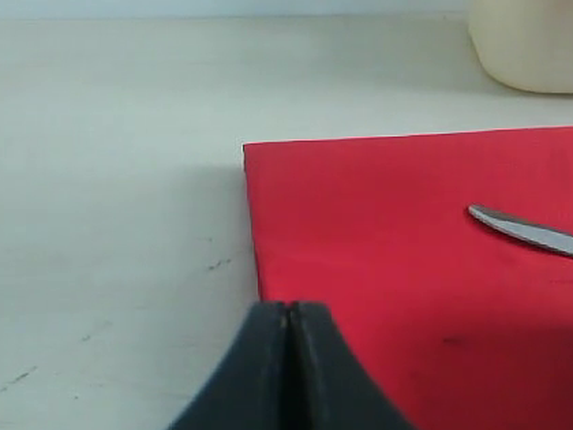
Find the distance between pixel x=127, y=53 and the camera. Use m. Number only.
0.574

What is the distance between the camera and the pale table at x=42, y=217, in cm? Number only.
40.4

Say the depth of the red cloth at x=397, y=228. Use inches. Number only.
14.8

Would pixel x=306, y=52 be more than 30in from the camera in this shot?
no

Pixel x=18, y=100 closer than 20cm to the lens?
no

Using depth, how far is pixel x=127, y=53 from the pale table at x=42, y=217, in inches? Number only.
8.7

